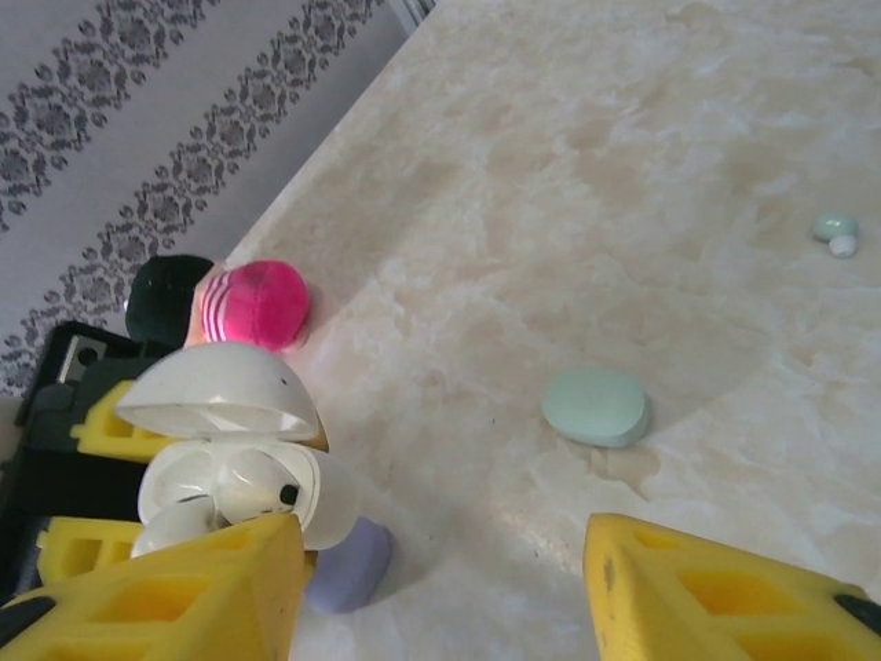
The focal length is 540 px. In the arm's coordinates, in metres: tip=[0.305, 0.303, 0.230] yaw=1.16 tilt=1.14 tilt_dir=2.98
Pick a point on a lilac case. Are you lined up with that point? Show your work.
Lilac case: at (346, 563)
Spot straight below the gripper: (666, 653)
Offset right in the image ≈ -0.167 m
Offset up in the image ≈ 0.054 m
Image right, in the arm's axes = (cos(yaw), sin(yaw)) = (cos(1.16), sin(1.16)) = (0.399, 0.917)
Image up, in the arm's axes = (-sin(yaw), cos(yaw)) = (-0.917, 0.399)
Move = offset right * image right + offset up * image up = -0.167 * (0.399, 0.917) + 0.054 * (-0.917, 0.399) = (-0.116, -0.132) m
New position = tip + move = (0.305, 0.303) + (-0.116, -0.132) = (0.189, 0.171) m
Length of the move = sqrt((-0.116)^2 + (-0.132)^2) = 0.176 m
Lined up (within 0.02 m)? 0.176 >= 0.02, so no
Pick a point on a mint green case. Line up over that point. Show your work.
Mint green case: at (593, 405)
Spot straight below the gripper: (666, 653)
Offset right in the image ≈ -0.006 m
Offset up in the image ≈ 0.119 m
Image right, in the arm's axes = (cos(yaw), sin(yaw)) = (cos(1.16), sin(1.16)) = (0.399, 0.917)
Image up, in the arm's axes = (-sin(yaw), cos(yaw)) = (-0.917, 0.399)
Move = offset right * image right + offset up * image up = -0.006 * (0.399, 0.917) + 0.119 * (-0.917, 0.399) = (-0.112, 0.042) m
New position = tip + move = (0.305, 0.303) + (-0.112, 0.042) = (0.193, 0.345) m
Length of the move = sqrt((-0.112)^2 + 0.042^2) = 0.120 m
Already lined up (within 0.02 m)? 0.120 >= 0.02, so no
